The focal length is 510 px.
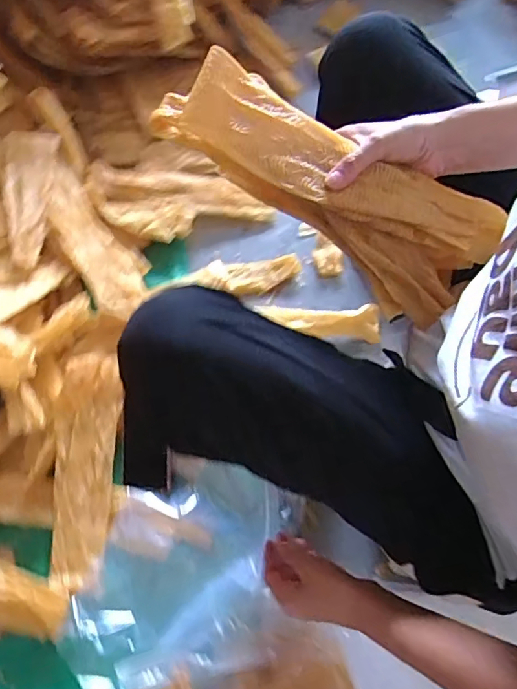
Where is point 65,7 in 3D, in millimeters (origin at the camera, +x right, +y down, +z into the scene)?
(-346, -603, 912)

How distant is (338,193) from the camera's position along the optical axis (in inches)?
17.87

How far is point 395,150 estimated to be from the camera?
45.2cm

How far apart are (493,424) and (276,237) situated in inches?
27.70

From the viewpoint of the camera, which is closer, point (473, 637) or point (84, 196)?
point (473, 637)

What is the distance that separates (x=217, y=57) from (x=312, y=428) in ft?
1.064

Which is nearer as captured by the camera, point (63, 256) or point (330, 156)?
point (330, 156)

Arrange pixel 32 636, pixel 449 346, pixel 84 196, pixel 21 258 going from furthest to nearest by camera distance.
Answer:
pixel 84 196
pixel 21 258
pixel 32 636
pixel 449 346

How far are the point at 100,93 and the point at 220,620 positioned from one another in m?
0.970

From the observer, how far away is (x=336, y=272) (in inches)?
35.58

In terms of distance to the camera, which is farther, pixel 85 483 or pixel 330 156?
pixel 85 483

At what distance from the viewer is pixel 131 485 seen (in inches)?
29.77

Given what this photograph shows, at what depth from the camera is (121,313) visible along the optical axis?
0.800m

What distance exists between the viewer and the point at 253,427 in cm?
43.7

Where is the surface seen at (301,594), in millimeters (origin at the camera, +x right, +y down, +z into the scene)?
(40, 232, 480)

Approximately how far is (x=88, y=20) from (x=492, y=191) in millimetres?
796

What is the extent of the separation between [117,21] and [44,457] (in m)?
0.777

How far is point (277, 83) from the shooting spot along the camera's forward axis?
1.069 metres

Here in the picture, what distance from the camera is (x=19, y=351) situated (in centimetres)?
72.6

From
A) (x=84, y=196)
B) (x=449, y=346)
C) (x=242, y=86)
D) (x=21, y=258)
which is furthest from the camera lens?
(x=84, y=196)

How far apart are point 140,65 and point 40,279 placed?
0.526m

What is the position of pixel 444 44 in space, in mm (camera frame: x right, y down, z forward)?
(412, -663, 1130)

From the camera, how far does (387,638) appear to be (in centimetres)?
41.8
